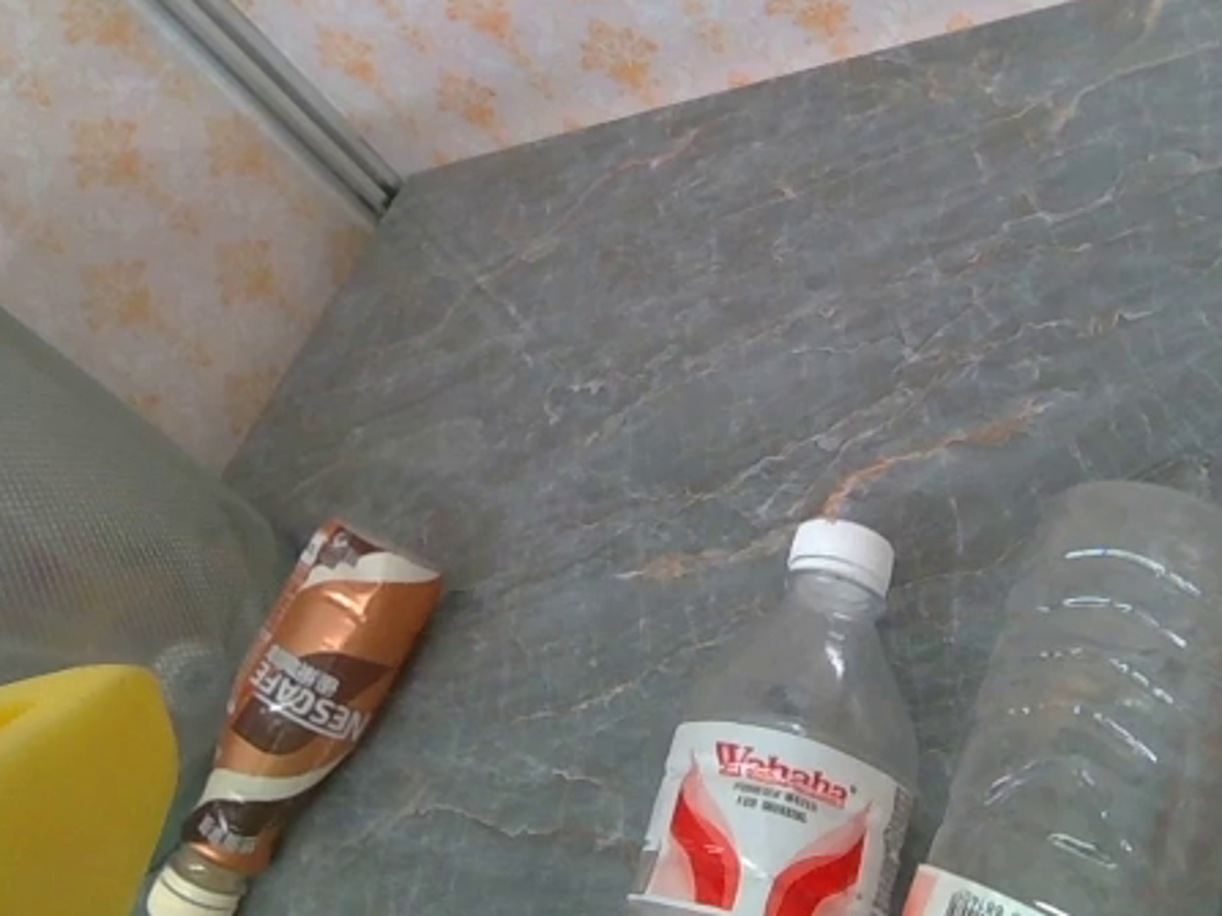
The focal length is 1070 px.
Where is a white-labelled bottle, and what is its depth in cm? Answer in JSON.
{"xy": [769, 870], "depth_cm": 26.0}
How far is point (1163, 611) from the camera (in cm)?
25.2
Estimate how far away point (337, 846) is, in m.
0.422
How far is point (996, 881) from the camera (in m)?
0.228
